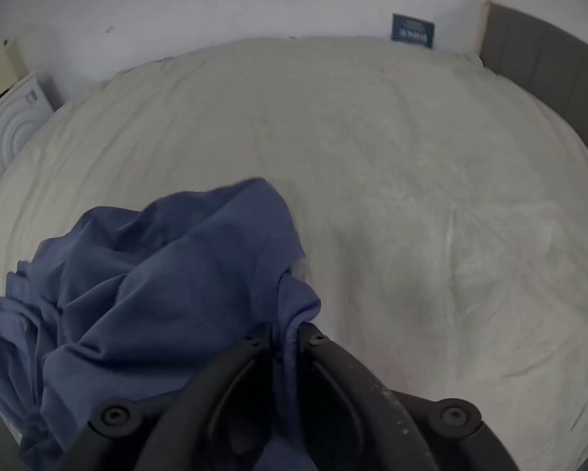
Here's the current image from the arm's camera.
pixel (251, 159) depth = 18.9 cm
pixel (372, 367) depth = 10.5 cm
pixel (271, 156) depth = 18.9 cm
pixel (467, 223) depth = 14.1 cm
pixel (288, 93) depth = 25.6 cm
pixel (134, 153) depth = 21.5 cm
